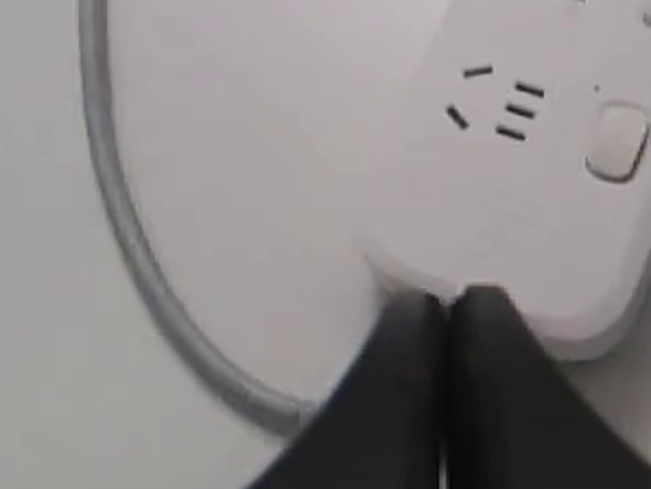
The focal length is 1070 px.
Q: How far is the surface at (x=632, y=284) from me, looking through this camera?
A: I'd estimate 23.6 cm.
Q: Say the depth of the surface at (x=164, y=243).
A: The camera is 30.9 cm from the surface at (x=164, y=243).
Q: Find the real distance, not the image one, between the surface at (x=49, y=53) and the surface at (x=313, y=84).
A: Just about 9.0 cm.
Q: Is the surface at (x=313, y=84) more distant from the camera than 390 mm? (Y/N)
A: N
